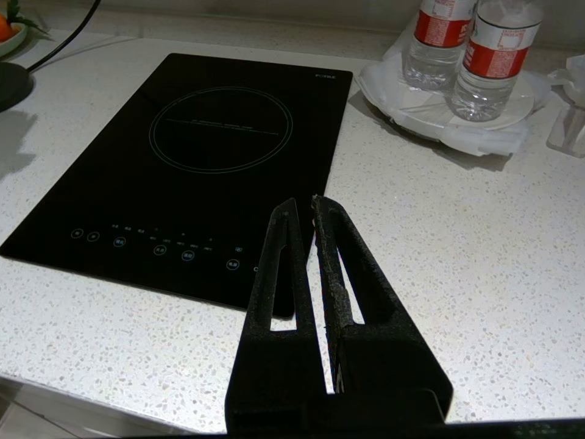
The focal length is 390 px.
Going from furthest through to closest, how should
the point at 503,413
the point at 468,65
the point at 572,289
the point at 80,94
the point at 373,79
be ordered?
the point at 80,94
the point at 373,79
the point at 468,65
the point at 572,289
the point at 503,413

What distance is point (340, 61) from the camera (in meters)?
0.629

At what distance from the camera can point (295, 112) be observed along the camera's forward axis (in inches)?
21.27

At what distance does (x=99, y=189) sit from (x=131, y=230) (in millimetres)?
83

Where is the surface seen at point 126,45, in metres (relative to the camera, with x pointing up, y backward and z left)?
(0.306, -0.678, 0.292)

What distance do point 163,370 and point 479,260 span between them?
308 mm

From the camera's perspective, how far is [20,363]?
0.318 metres

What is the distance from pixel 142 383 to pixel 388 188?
317 millimetres

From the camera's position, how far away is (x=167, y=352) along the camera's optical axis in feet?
1.066

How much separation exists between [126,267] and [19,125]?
0.322m

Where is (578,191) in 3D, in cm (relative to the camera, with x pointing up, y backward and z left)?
(3.2, -45.0, -32.4)

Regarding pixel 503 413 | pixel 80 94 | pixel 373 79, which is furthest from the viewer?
pixel 80 94

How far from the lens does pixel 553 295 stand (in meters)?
0.363

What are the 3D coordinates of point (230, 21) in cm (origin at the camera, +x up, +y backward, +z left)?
(33.3, -65.6, 10.5)

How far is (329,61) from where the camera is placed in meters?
0.629

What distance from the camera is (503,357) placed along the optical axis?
12.78 inches

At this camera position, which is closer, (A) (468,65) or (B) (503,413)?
(B) (503,413)

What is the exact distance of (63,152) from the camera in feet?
1.614

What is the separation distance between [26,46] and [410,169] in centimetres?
68.9

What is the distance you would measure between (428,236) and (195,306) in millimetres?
240

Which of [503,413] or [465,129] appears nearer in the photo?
[503,413]

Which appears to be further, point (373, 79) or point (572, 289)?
point (373, 79)

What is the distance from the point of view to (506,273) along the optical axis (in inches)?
14.89
